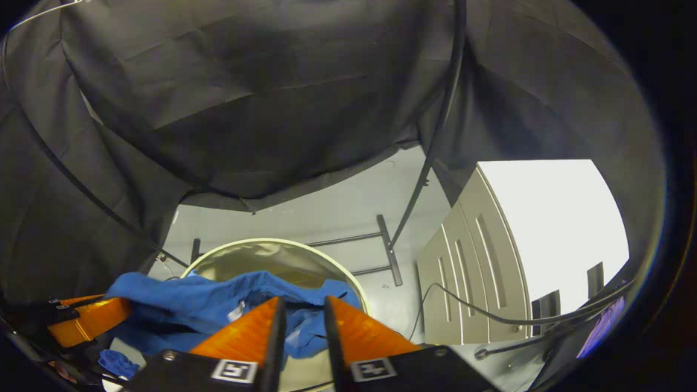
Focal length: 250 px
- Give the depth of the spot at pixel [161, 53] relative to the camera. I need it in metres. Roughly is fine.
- Around 0.48 metres.
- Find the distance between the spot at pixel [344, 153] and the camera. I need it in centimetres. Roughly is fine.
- It's about 106 centimetres away.
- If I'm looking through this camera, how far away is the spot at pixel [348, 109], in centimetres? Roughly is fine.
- Estimated at 89 centimetres.
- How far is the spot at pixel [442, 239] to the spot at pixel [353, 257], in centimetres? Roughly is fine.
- Estimated: 37 centimetres.
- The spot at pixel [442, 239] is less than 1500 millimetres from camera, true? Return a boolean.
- True
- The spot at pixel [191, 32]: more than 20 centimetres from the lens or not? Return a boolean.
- True
